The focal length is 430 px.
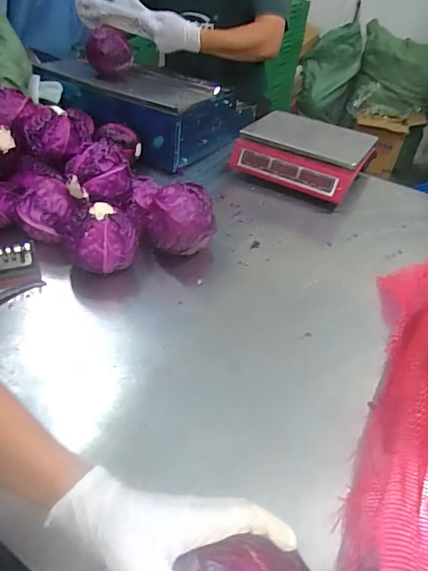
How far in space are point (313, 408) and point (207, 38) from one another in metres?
0.97

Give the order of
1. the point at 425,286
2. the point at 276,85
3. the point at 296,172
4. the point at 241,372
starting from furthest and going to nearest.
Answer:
1. the point at 276,85
2. the point at 296,172
3. the point at 425,286
4. the point at 241,372

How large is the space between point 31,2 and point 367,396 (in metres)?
1.45

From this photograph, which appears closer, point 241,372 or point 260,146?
point 241,372

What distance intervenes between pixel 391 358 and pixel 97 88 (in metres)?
0.90

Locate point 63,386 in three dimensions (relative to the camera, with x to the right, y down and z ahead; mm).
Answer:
(-200, 133, 570)

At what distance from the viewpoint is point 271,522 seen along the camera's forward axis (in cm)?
32.8

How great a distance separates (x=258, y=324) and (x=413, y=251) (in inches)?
16.82

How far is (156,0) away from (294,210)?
33.45 inches

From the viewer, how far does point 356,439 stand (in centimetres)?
54.4

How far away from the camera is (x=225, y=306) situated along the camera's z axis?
706mm

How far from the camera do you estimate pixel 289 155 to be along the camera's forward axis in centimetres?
99.0

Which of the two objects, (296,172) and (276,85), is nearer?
(296,172)

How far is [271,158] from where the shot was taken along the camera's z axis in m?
1.01

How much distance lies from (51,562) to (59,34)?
4.794 feet

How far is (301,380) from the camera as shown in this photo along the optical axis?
24.11 inches

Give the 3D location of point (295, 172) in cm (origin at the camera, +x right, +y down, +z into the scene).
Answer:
(19.2, -26.5, 99.7)

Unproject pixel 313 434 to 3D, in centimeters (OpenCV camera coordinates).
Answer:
(12.5, 18.6, 54.7)

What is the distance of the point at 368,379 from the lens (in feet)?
2.02

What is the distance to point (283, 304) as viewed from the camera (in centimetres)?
72.4

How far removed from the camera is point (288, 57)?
8.172ft

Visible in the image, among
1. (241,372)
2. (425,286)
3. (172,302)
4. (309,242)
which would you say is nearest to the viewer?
(241,372)

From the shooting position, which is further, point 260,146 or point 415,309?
point 260,146
